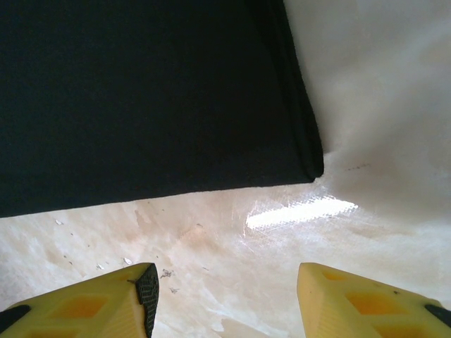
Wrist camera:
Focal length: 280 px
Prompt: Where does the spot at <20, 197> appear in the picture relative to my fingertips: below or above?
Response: above

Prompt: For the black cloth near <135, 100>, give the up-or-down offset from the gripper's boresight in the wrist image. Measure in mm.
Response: up by 46

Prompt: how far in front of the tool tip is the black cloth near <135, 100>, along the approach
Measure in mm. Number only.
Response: 64

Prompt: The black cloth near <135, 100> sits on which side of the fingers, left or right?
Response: left

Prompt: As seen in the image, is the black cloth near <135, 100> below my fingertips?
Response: no

